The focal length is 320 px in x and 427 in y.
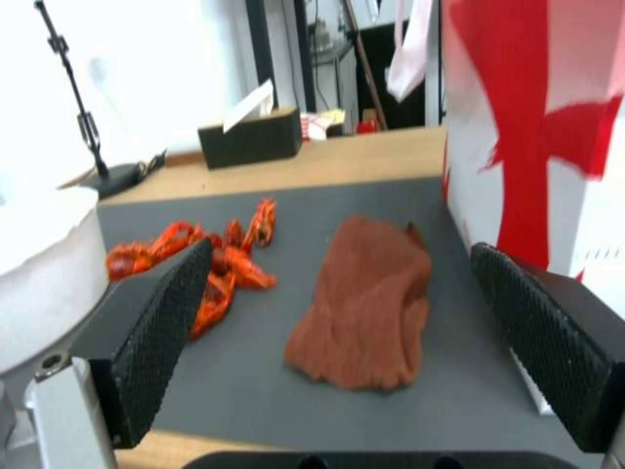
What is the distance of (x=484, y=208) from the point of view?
276mm

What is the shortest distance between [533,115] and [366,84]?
8.781ft

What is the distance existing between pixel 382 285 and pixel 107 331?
0.246 m

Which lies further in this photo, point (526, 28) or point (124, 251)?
point (124, 251)

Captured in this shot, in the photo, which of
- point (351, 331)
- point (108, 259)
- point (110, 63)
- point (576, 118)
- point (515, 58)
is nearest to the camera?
point (576, 118)

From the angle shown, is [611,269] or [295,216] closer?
[611,269]

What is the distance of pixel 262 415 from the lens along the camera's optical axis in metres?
0.262

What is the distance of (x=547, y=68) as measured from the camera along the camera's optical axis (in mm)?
186

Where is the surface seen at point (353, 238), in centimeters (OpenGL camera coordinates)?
(4.8, -0.3, -38.4)

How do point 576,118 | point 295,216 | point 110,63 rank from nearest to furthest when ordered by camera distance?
point 576,118 < point 295,216 < point 110,63

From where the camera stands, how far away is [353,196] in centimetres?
54.9

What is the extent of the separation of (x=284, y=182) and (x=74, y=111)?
751mm

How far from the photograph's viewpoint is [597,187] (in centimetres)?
16.6

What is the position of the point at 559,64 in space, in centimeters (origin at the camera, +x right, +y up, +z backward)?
(13.8, 7.2, -17.7)

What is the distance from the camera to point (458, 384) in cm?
25.2

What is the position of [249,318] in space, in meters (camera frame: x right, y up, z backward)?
(-0.072, -0.070, -0.356)

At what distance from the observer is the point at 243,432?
254 mm

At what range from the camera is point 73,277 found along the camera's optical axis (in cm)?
38.0

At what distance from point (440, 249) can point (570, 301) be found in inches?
12.54

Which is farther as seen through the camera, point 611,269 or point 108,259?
point 108,259

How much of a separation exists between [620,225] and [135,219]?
70.5 cm

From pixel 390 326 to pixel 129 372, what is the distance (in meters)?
0.218

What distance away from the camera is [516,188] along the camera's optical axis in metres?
0.227
